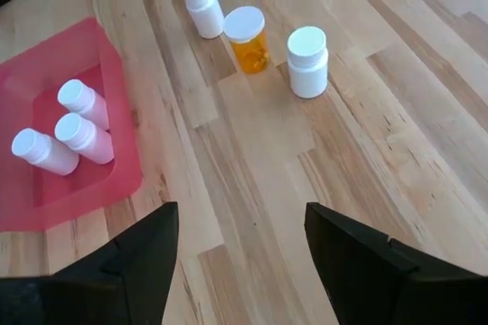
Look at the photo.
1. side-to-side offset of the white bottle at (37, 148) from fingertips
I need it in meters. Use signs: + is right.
-0.22
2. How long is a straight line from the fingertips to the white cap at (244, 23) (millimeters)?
264
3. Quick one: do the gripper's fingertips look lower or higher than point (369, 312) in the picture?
higher
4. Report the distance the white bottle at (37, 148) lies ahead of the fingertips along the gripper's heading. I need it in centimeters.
23
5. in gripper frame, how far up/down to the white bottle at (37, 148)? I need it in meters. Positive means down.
0.05
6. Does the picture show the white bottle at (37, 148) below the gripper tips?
no
